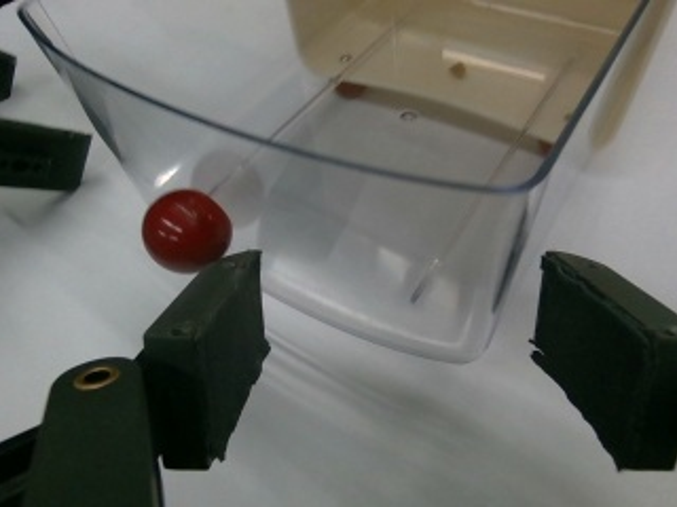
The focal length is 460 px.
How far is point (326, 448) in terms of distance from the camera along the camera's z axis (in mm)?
122

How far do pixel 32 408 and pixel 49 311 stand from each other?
35mm

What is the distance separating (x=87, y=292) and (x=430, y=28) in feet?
0.65

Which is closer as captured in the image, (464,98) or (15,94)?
(464,98)

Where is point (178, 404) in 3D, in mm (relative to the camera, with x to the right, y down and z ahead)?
(-23, 22, 68)

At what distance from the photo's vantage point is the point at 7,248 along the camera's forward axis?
0.19 meters

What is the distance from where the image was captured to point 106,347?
0.15 metres

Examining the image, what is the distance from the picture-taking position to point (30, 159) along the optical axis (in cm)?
17.3

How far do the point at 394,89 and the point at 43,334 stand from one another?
16.7cm

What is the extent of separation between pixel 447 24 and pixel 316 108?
0.09m

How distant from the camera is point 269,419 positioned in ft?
0.42

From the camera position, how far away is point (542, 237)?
147mm

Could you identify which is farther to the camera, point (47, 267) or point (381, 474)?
point (47, 267)

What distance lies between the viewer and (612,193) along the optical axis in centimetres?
15.6

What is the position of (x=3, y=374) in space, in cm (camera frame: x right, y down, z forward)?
(-10.8, 3.9, 15.4)

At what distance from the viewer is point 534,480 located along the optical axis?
11.0 cm

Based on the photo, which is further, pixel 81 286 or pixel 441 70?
pixel 441 70

